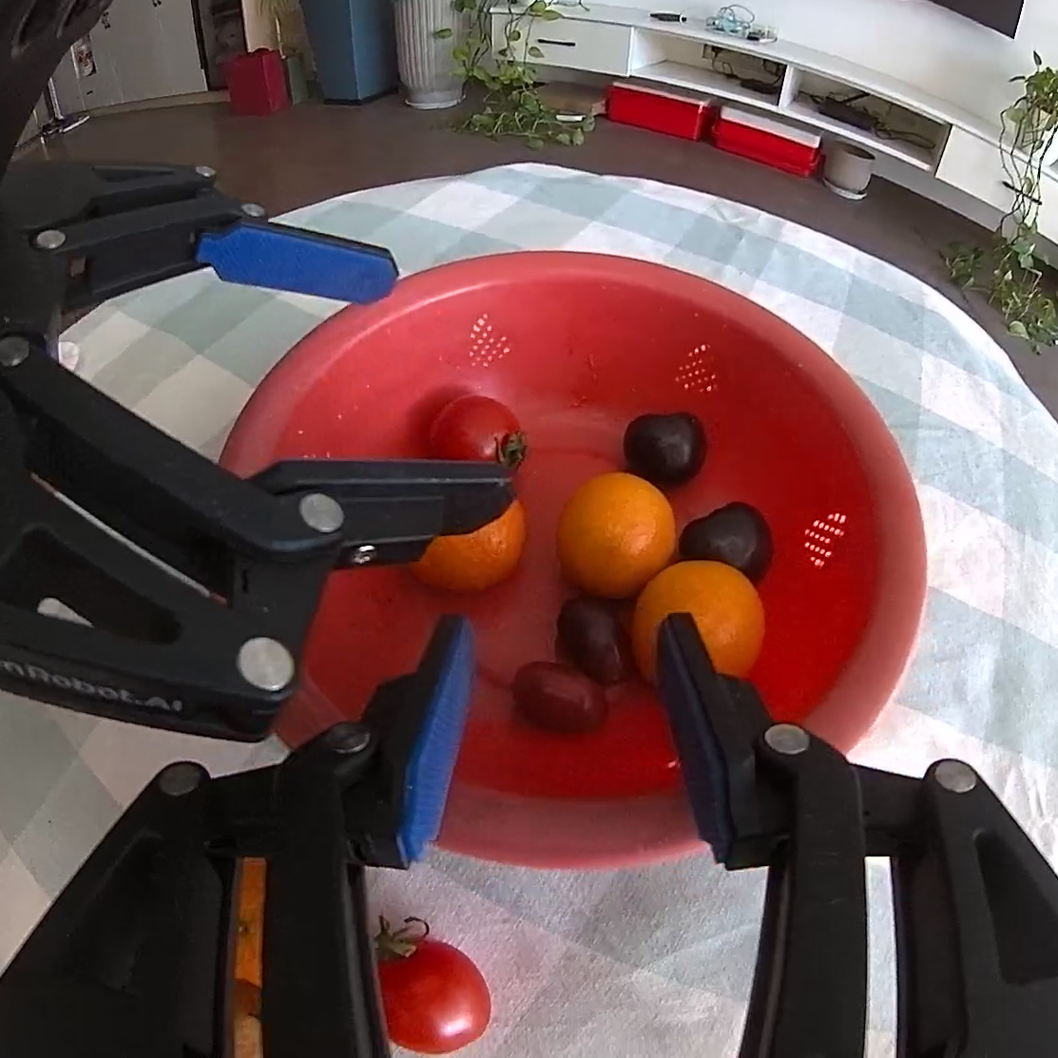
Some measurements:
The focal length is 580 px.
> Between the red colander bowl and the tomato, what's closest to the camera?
The red colander bowl
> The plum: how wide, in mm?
19 mm
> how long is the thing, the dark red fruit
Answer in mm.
27 mm
